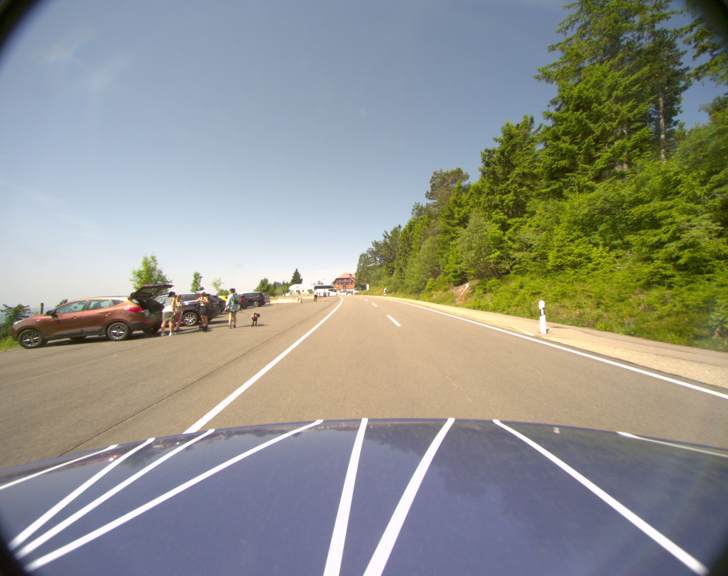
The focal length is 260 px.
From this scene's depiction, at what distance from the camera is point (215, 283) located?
33.8 metres

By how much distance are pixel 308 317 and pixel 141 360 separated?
353 inches

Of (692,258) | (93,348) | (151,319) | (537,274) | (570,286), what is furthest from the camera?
(537,274)

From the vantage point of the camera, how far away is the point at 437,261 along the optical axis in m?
33.2

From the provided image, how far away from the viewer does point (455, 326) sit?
10814 millimetres

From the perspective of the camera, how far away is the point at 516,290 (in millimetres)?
15693

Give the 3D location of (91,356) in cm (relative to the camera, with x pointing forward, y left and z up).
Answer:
(754, 808, -194)

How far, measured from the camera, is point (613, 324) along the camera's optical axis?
879 centimetres

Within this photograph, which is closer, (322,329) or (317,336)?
(317,336)

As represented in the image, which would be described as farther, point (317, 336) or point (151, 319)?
point (151, 319)

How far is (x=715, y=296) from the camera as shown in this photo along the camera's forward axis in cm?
650

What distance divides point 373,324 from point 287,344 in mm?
4598

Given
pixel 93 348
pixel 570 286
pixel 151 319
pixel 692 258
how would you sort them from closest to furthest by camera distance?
pixel 692 258
pixel 93 348
pixel 151 319
pixel 570 286

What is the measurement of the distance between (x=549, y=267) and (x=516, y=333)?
805 centimetres

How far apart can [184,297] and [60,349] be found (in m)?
4.41

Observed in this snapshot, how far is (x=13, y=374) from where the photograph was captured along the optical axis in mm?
6051

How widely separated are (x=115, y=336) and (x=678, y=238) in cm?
1802

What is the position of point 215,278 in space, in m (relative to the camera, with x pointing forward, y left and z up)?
(34.51, 20.23, 1.71)

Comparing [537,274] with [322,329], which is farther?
[537,274]

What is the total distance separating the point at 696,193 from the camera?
833 centimetres

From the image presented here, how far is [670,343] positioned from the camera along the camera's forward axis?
6.92m

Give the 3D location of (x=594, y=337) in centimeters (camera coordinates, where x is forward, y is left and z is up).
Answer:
(821, -734, -149)

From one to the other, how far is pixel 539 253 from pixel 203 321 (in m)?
19.4
